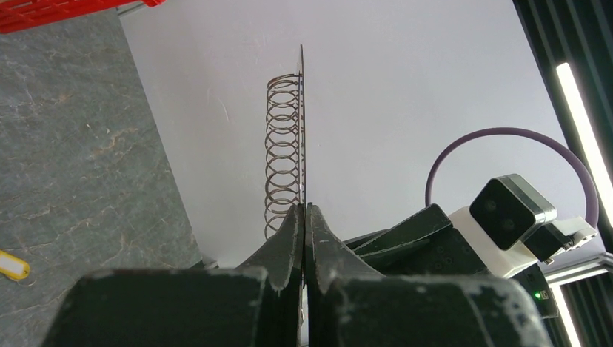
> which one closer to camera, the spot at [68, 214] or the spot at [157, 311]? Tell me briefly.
The spot at [157, 311] is nearer.
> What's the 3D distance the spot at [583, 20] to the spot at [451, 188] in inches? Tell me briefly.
roughly 76.3 in
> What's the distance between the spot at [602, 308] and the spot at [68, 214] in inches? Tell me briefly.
About 146.2 in apart.
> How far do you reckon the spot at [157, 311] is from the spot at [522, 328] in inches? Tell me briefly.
Roughly 1.4 in in a straight line.
